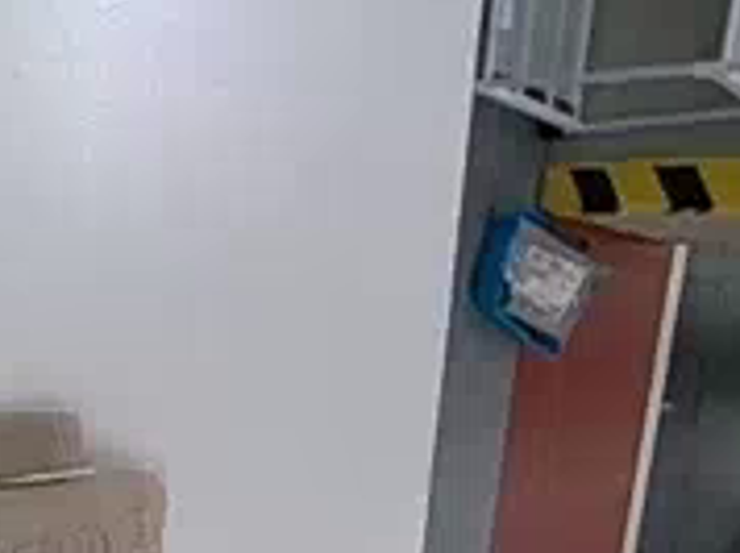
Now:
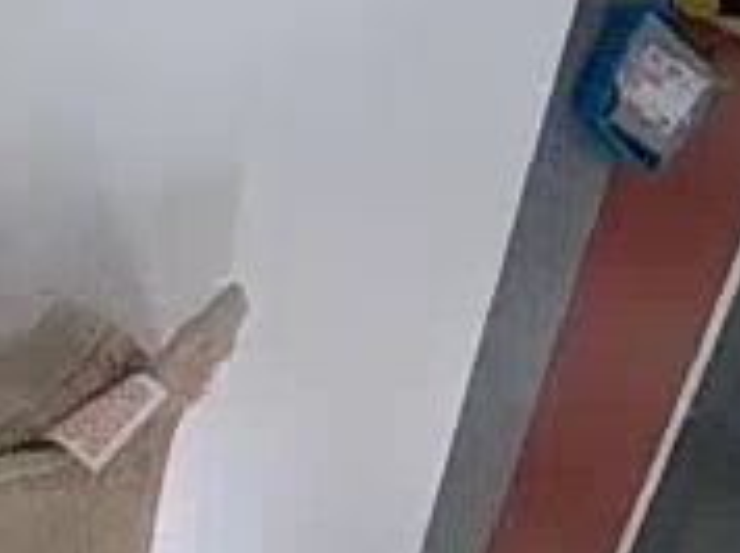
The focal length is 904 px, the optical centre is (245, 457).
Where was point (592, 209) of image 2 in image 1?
[505, 392]
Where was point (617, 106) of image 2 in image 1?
[510, 300]
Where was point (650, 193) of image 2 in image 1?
[555, 371]
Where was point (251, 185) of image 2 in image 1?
[176, 457]
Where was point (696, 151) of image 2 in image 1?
[588, 330]
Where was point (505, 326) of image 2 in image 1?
[443, 511]
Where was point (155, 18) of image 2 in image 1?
[68, 324]
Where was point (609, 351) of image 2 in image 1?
[546, 521]
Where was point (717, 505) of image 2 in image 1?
out of view
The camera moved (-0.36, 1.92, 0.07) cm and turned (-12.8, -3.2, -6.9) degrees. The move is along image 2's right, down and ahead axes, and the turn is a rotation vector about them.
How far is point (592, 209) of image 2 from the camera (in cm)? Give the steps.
In image 1: (505, 392)
Lens distortion: small
With the camera's turn undone = (505, 392) rotated by (12.8, 3.2, 6.9) degrees = (591, 217)
Parallax in y = 217 - 209 = 8 px, too small to triangulate
Depth ~ 195.8 cm
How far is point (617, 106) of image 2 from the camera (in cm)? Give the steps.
In image 1: (510, 300)
Lens distortion: small
With the camera's turn undone = (510, 300) rotated by (12.8, 3.2, 6.9) degrees = (616, 115)
Parallax in y = 115 - 106 = 9 px, too small to triangulate
Depth ~ 171.0 cm
